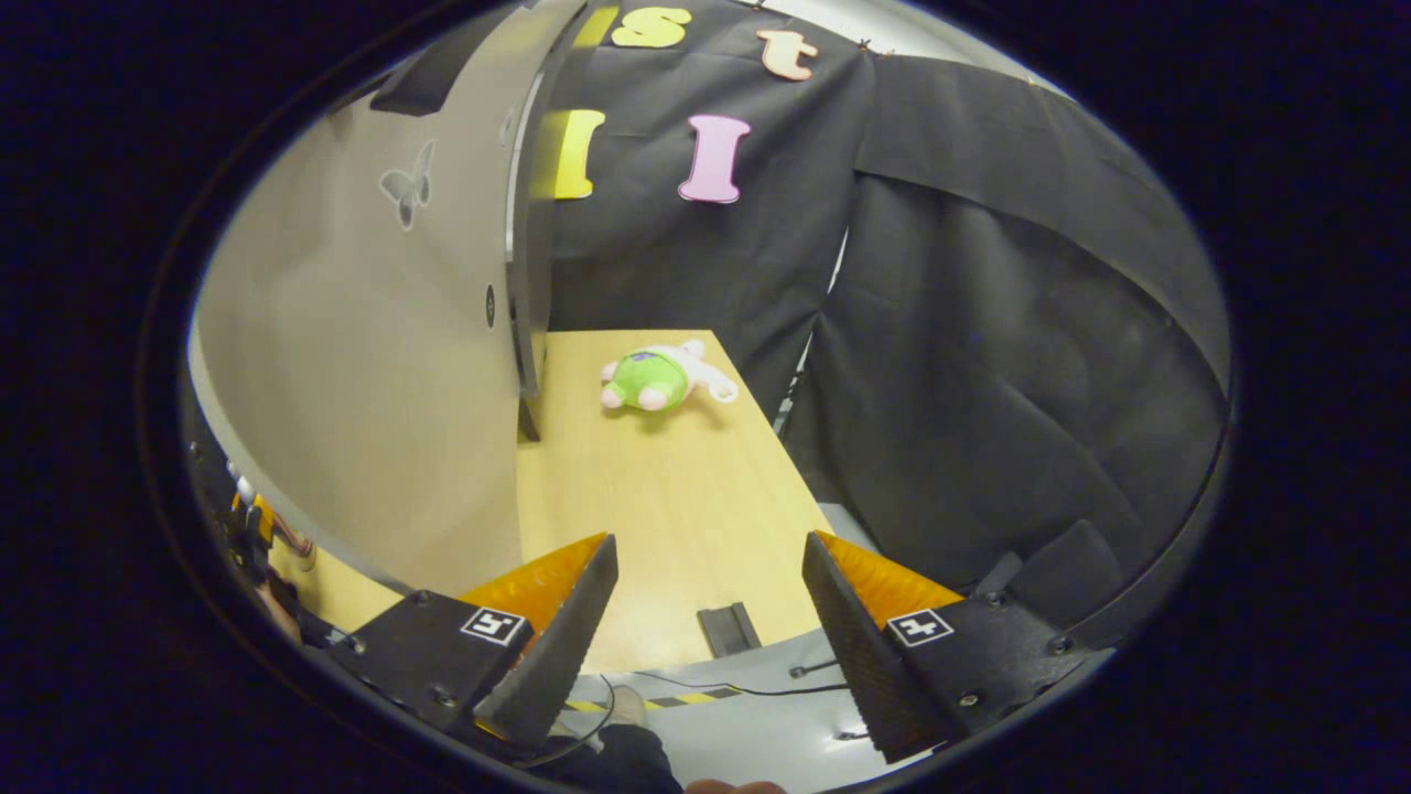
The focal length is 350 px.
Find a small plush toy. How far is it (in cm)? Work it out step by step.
Pixel: (658, 373)
Endpoints: (605, 384), (718, 370)
Apparent size = sqrt((718 - 605)**2 + (384 - 370)**2) = 114 px
Real size ~ 19.5 cm
Depth = focal length * real size / apparent size = 350 * 19.5 / 114 = 59.9 cm
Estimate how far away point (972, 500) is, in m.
0.656
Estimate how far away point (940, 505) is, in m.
0.738
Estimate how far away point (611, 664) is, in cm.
28.9
